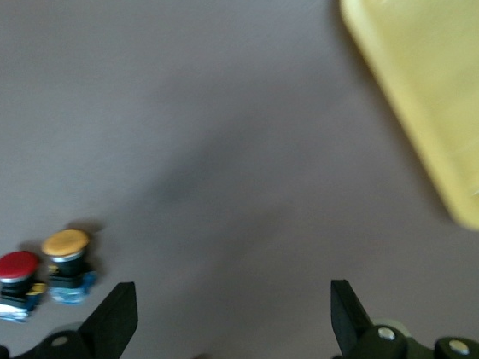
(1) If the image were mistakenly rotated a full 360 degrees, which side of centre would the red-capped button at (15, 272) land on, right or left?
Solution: left
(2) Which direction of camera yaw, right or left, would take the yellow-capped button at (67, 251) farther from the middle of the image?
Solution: right
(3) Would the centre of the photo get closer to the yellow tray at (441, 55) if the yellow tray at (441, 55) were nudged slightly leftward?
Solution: yes
